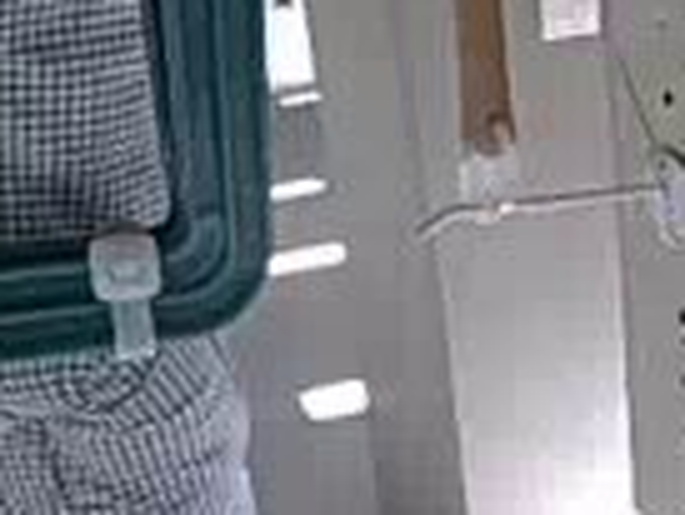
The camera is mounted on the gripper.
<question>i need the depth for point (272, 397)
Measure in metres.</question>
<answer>Approx. 3.631 m</answer>
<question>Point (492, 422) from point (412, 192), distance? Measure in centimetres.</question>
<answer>Approx. 53.0 cm</answer>
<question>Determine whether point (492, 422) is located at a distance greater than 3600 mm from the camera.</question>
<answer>No</answer>
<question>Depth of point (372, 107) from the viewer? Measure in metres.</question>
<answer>Approx. 2.563 m</answer>
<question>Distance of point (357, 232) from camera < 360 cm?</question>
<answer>Yes</answer>
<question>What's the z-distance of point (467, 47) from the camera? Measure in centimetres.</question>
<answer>Approx. 39.4 cm</answer>
